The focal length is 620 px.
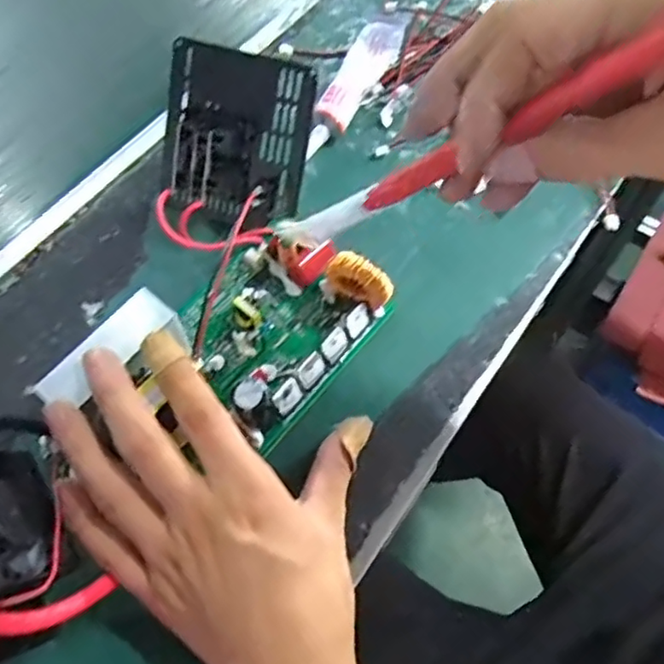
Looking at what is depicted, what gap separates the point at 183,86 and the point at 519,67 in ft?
0.773

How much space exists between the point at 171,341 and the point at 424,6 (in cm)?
36.4

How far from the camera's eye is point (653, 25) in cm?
17.8

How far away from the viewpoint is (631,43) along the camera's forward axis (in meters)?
0.183

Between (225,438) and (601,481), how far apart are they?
0.363 metres

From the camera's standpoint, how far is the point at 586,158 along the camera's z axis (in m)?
0.201

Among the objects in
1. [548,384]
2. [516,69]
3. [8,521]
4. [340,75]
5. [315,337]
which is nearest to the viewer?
[516,69]

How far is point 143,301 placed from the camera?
303mm

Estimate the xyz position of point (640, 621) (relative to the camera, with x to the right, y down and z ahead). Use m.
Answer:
(0.216, 0.203, 0.435)

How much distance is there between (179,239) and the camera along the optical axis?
0.345m

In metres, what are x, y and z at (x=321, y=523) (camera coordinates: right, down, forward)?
(-0.005, 0.089, 0.287)

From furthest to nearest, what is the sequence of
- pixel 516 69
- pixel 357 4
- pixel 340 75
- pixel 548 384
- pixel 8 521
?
pixel 548 384 → pixel 357 4 → pixel 340 75 → pixel 8 521 → pixel 516 69

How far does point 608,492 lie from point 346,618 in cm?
32.2

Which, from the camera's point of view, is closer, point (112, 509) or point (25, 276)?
point (112, 509)

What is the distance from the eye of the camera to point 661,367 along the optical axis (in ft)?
2.885

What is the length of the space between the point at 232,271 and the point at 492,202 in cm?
18.1

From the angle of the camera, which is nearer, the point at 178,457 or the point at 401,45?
the point at 178,457

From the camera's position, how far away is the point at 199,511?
26.4 centimetres

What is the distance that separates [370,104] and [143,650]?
363 mm

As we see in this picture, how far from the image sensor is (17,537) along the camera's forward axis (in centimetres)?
25.1

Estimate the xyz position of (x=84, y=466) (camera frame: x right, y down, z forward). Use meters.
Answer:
(-0.106, 0.057, 0.265)

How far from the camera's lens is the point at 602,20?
182mm

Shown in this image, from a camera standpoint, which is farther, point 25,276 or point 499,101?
point 25,276
